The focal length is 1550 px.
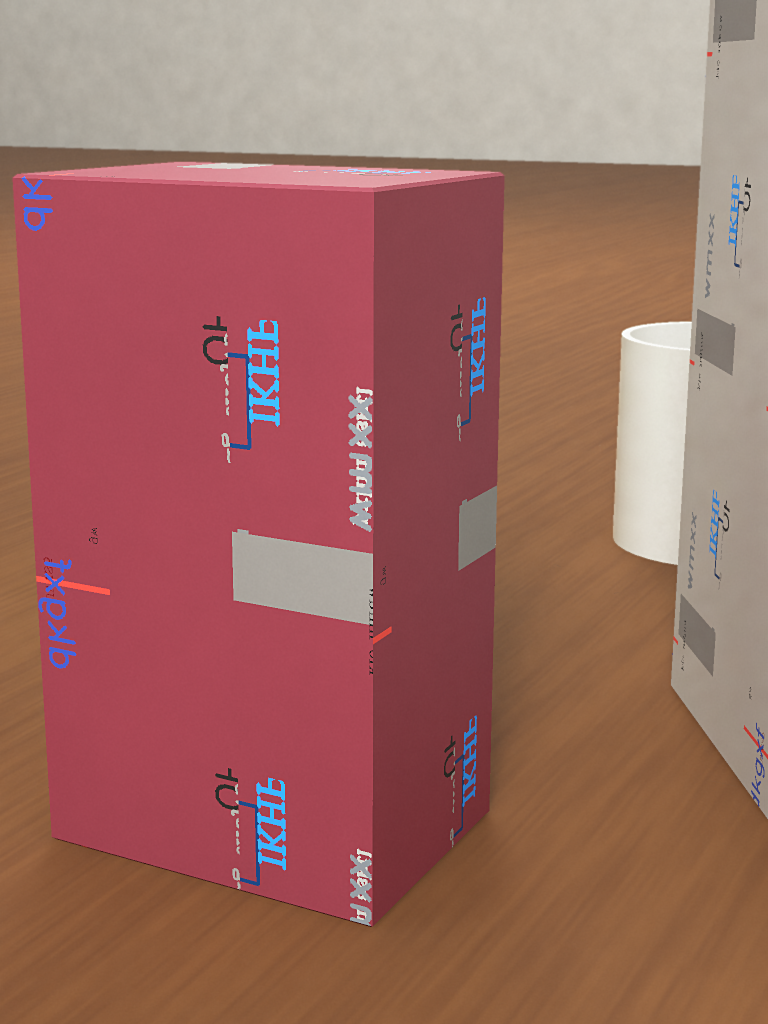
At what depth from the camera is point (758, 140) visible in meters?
0.399

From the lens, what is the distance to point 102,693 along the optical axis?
0.372 metres

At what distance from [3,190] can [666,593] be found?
230.2 cm

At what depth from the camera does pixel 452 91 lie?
3780 millimetres

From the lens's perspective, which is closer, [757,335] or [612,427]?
[757,335]

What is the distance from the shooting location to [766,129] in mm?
393

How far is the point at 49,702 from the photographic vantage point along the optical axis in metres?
0.381

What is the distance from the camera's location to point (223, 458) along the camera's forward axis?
0.340 m

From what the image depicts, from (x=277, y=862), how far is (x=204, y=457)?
0.316 ft

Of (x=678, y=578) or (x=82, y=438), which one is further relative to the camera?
(x=678, y=578)

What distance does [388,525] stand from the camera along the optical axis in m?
0.332

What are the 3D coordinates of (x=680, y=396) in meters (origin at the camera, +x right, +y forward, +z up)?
(0.115, 0.600, 0.045)

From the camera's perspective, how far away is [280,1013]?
32.0 cm

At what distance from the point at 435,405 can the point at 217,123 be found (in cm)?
391.8

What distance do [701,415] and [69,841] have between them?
0.704ft

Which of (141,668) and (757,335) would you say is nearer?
(141,668)

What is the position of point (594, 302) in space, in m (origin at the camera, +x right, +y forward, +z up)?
(0.183, 1.348, 0.182)
